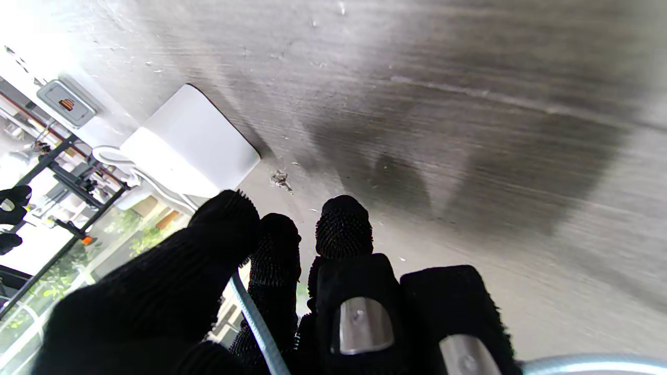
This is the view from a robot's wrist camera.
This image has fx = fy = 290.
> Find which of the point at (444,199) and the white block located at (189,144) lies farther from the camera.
the white block located at (189,144)
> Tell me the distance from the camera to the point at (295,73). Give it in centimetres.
8.4 centimetres
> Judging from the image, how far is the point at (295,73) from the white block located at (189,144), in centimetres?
7.0 centimetres
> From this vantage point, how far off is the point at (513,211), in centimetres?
7.9 centimetres
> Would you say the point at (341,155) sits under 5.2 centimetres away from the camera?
no
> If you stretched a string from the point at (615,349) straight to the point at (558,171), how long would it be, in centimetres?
9.7 centimetres
